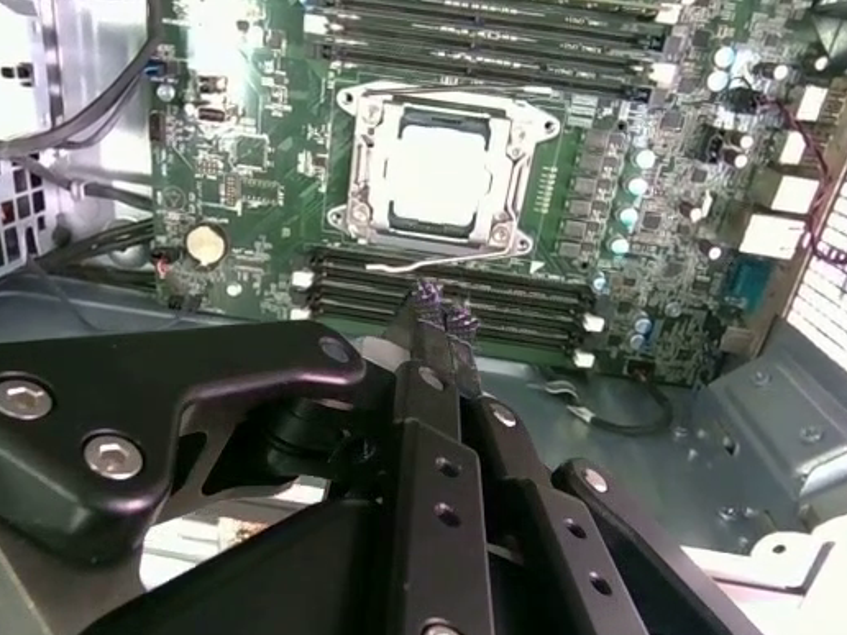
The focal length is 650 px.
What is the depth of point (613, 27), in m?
0.274
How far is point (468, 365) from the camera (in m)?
0.141
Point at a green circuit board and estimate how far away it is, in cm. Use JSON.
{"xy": [253, 130], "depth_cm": 31.3}
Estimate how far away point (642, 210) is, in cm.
30.9
